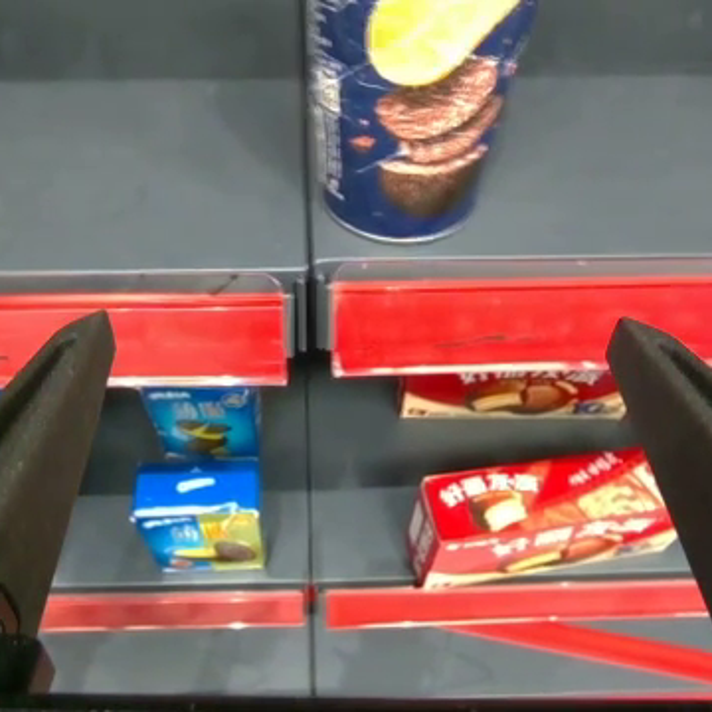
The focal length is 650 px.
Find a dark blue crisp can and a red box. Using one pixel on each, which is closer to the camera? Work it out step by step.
Dark blue crisp can: at (412, 58), depth ≈ 20.1 cm
Red box: at (513, 521), depth ≈ 47.3 cm
Compare the depths: 20.1 < 47.3
Closer to the camera: dark blue crisp can
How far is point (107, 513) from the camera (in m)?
0.563
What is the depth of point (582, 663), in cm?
72.0
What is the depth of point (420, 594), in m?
0.537
